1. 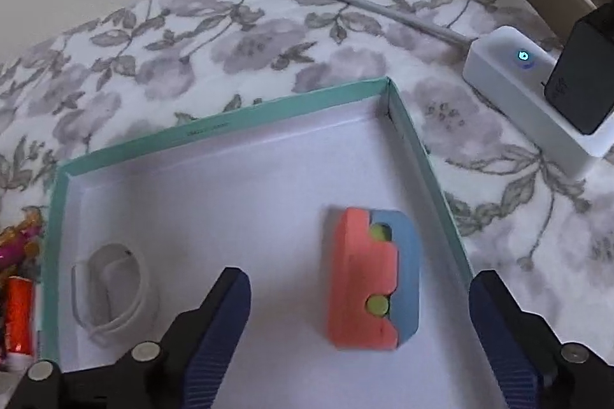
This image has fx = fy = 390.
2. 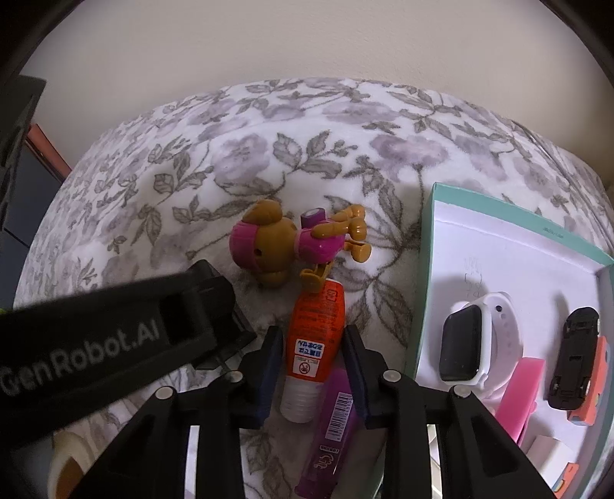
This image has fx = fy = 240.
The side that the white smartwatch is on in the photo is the right.
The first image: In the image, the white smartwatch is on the left.
